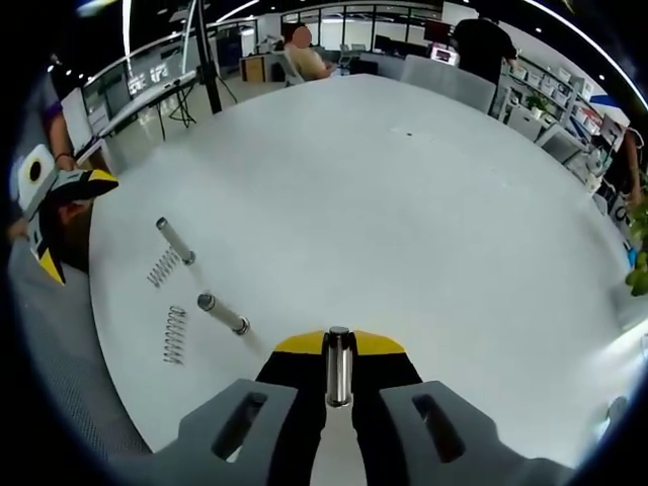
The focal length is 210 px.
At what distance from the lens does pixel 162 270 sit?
17.8 centimetres

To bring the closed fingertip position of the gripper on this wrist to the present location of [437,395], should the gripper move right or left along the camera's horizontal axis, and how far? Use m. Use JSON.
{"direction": "right", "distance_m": 0.029}

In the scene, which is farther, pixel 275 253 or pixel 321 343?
pixel 275 253

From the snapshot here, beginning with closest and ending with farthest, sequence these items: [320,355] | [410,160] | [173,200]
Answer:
[320,355]
[173,200]
[410,160]

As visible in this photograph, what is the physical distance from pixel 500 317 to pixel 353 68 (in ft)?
16.768

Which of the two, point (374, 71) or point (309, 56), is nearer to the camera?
point (309, 56)

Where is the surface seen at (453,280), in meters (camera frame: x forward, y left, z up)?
(0.179, -0.115, -0.041)

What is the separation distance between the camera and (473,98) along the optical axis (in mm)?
643

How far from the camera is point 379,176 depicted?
0.891 feet

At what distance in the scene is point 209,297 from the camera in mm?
107

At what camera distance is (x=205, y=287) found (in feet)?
0.561

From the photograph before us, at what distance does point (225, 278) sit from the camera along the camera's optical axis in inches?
7.00

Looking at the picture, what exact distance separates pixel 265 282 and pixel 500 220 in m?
0.304

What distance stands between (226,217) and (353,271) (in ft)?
0.510

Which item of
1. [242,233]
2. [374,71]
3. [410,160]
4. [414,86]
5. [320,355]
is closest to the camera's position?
[320,355]

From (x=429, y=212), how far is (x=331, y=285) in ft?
0.480

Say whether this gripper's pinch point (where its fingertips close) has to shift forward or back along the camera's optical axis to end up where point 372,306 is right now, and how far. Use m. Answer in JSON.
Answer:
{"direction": "forward", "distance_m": 0.041}

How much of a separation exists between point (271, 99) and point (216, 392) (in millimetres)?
662

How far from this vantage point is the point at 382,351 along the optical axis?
8.2 centimetres

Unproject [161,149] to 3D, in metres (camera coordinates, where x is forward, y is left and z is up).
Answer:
(0.368, 0.420, 0.219)

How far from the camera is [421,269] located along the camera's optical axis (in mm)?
187

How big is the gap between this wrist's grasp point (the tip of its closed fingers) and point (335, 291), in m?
0.052

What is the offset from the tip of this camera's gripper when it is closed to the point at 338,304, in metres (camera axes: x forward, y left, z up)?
(0.042, -0.001, 0.009)

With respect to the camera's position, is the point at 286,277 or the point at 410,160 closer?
the point at 286,277

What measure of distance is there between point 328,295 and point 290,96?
0.594 meters

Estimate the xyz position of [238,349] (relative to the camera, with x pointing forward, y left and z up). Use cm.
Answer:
(14.0, 7.3, -8.7)

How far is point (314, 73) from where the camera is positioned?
1470 millimetres
